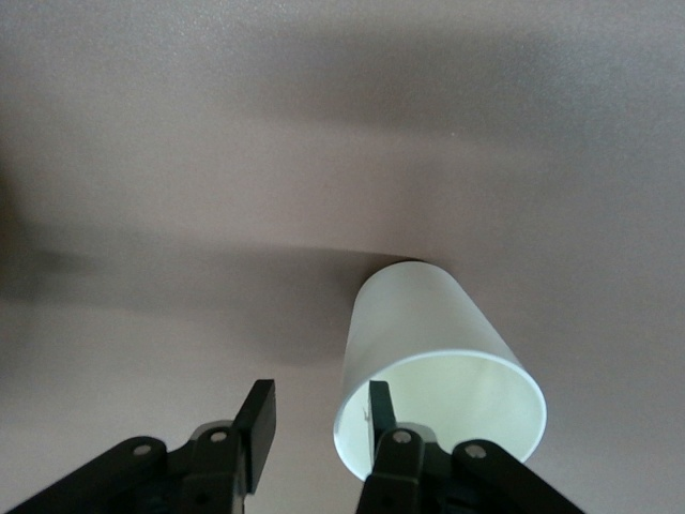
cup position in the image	(429, 352)
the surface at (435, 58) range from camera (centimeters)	17
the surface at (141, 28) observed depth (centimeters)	16
